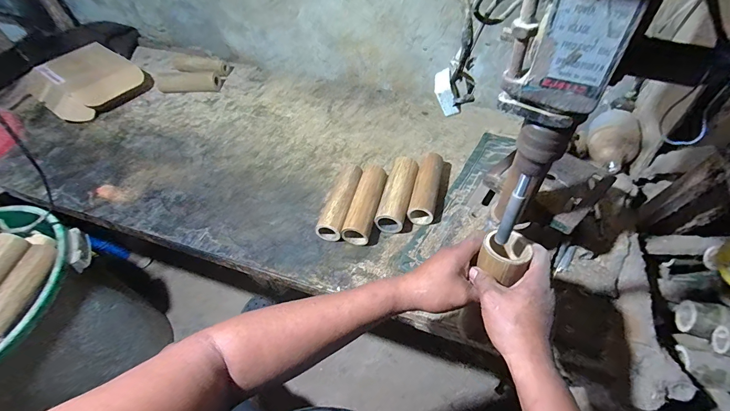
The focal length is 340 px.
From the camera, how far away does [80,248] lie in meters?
0.749

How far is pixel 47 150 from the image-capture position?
3.057ft

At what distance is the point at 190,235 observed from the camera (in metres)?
0.727

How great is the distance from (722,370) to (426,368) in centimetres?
63.6

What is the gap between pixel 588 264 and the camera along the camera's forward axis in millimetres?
606

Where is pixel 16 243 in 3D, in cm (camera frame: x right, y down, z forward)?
(-72.7, 7.8, 71.9)

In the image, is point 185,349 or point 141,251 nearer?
point 185,349

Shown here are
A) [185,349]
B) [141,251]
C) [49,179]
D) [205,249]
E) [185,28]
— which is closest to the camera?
[185,349]

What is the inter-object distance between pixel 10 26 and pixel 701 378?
2591 mm

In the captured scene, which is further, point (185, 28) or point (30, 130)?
point (185, 28)

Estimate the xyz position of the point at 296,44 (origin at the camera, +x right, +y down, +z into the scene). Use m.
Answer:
(-0.210, -0.494, 1.062)

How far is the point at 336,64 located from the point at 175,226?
0.682 m

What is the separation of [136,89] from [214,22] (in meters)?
0.315

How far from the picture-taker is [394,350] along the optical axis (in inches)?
40.66

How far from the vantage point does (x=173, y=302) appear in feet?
3.864

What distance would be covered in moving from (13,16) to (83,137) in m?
1.055

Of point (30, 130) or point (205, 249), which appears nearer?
point (205, 249)

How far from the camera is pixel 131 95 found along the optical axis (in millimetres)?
1047

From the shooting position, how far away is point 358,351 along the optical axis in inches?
40.85

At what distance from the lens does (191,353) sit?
1.128 ft

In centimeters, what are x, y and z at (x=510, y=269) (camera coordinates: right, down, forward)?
(17.0, 7.5, 40.2)

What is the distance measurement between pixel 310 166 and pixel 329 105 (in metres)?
0.266

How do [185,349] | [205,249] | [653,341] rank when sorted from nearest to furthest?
1. [185,349]
2. [653,341]
3. [205,249]
